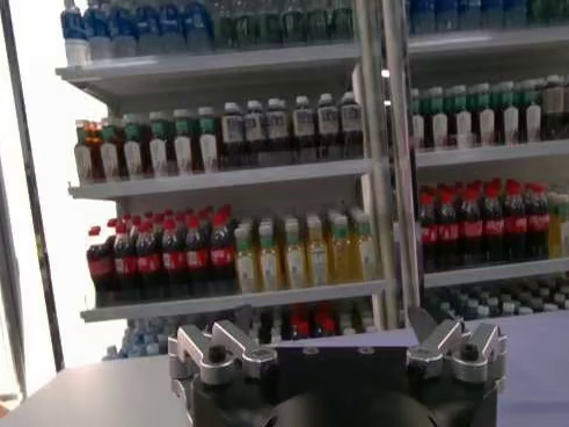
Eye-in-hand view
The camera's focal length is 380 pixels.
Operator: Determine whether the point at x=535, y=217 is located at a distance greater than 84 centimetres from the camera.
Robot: yes
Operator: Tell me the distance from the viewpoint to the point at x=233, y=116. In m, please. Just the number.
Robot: 1.126
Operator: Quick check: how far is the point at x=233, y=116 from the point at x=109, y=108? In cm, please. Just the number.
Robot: 59.9
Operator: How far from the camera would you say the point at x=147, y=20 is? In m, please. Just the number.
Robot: 1.149
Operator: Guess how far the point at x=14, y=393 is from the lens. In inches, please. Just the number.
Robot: 73.3
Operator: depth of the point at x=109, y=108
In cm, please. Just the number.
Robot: 144.6
